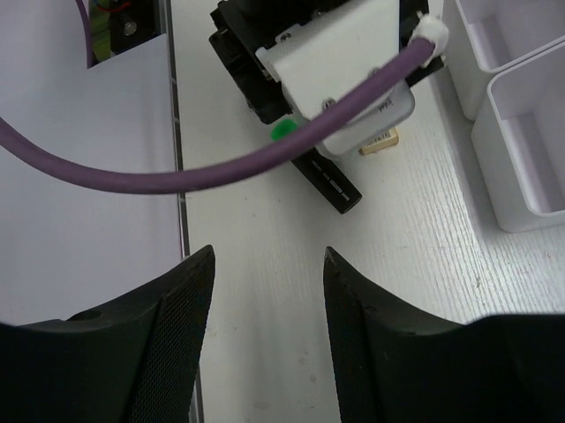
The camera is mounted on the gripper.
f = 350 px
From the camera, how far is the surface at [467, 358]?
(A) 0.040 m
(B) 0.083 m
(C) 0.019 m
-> A
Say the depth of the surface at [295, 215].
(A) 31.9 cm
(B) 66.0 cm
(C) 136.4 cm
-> A
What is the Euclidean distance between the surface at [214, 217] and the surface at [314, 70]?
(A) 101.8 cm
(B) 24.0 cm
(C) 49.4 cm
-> B
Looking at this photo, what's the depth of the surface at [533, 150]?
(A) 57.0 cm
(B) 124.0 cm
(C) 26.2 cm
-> C
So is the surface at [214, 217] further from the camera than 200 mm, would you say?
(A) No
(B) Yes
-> B
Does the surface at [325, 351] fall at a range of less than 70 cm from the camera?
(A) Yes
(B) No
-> A
